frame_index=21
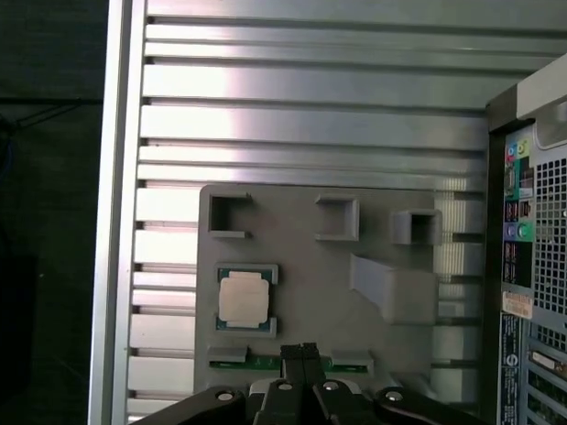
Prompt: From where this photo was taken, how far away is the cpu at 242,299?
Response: 31.9cm

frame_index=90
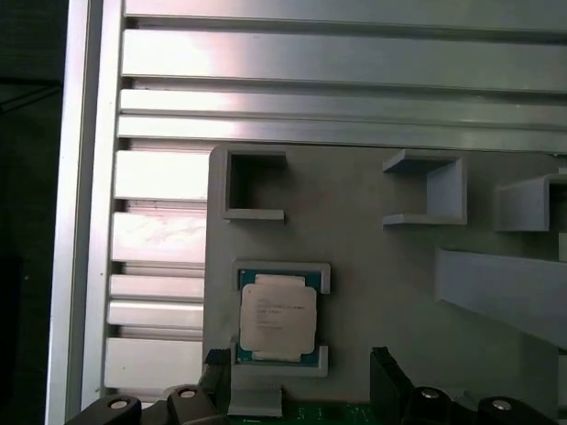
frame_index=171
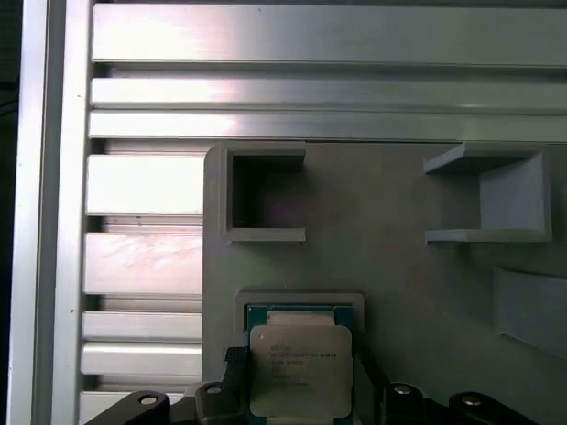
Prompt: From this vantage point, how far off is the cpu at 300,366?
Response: 14.9cm

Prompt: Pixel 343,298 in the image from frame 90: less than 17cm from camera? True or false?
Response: false

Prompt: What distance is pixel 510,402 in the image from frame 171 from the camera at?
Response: 17.3cm

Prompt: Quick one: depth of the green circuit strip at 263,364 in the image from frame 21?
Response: 31.4cm

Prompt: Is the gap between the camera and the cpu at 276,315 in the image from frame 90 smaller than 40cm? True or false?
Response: true

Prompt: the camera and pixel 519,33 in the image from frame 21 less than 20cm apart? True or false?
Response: false

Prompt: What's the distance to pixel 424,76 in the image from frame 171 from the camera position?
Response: 19.0cm

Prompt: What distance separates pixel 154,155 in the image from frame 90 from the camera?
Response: 23.3cm

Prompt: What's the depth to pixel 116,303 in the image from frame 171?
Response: 18.3cm

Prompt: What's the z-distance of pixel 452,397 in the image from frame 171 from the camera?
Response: 10.6cm

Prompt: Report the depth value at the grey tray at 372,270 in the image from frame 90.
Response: 22.3cm

